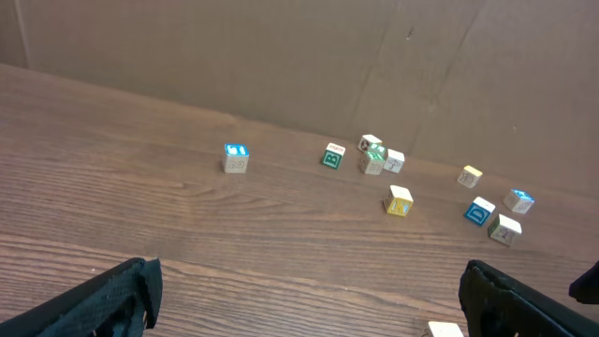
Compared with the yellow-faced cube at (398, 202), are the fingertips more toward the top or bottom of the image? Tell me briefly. The fingertips are closer to the bottom edge than the yellow-faced cube at (398, 202).
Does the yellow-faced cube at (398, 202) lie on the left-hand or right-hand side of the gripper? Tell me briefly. Right, that's it.
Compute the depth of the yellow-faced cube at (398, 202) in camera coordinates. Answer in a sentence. It's about 43.6 cm away.
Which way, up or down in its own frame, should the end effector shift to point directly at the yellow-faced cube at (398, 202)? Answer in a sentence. The gripper should go down.
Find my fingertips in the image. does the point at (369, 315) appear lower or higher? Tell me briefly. The point at (369, 315) is lower in the image.
